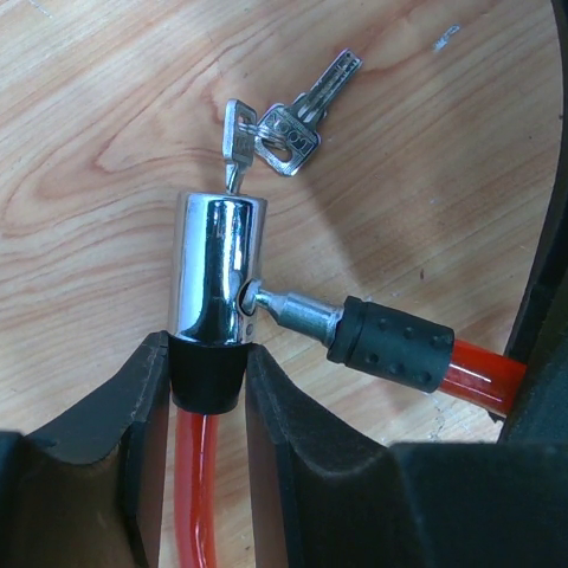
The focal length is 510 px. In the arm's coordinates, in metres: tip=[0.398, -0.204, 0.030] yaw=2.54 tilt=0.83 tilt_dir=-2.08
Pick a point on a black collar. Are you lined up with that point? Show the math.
Black collar: pixel (208, 376)
Spot straight below the gripper: (210, 352)
Gap right in the picture ≈ 0.001 m
Gap up in the picture ≈ -0.004 m
Picture right, in the arm's axes = (cos(yaw), sin(yaw)) = (cos(2.54), sin(2.54)) = (-0.824, 0.566)
Picture up, in the arm's axes = (-sin(yaw), cos(yaw)) = (-0.566, -0.824)
Move = gap right × picture right + gap up × picture up = 0.001 × (-0.824, 0.566) + (-0.004) × (-0.566, -0.824) = (0.001, 0.004) m
New position = tip + move = (0.398, -0.204) + (0.001, 0.004) = (0.399, -0.200) m
Length of the move = √(0.001² + 0.004²) = 0.004 m
Lined up (within 0.02 m)? 0.004 < 0.02, so yes
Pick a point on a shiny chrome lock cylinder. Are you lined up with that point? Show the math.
Shiny chrome lock cylinder: pixel (218, 266)
Spot straight below the gripper: (210, 352)
Gap right in the picture ≈ 0.003 m
Gap up in the picture ≈ 0.025 m
Picture right, in the arm's axes = (cos(yaw), sin(yaw)) = (cos(2.54), sin(2.54)) = (-0.824, 0.566)
Picture up, in the arm's axes = (-sin(yaw), cos(yaw)) = (-0.566, -0.824)
Move = gap right × picture right + gap up × picture up = 0.003 × (-0.824, 0.566) + 0.025 × (-0.566, -0.824) = (-0.017, -0.019) m
New position = tip + move = (0.398, -0.204) + (-0.017, -0.019) = (0.381, -0.223) m
Length of the move = √((-0.017)² + (-0.019)²) = 0.025 m
Lined up (within 0.02 m)? 0.025 ≥ 0.02, so no
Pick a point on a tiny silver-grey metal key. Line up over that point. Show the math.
Tiny silver-grey metal key: pixel (238, 128)
Spot straight below the gripper: (210, 352)
Gap right in the picture ≈ 0.007 m
Gap up in the picture ≈ 0.066 m
Picture right, in the arm's axes = (cos(yaw), sin(yaw)) = (cos(2.54), sin(2.54)) = (-0.824, 0.566)
Picture up, in the arm's axes = (-sin(yaw), cos(yaw)) = (-0.566, -0.824)
Move = gap right × picture right + gap up × picture up = 0.007 × (-0.824, 0.566) + 0.066 × (-0.566, -0.824) = (-0.043, -0.050) m
New position = tip + move = (0.398, -0.204) + (-0.043, -0.050) = (0.355, -0.254) m
Length of the move = √((-0.043)² + (-0.050)²) = 0.066 m
Lined up before moving (within 0.02 m)? 0.066 ≥ 0.02, so no
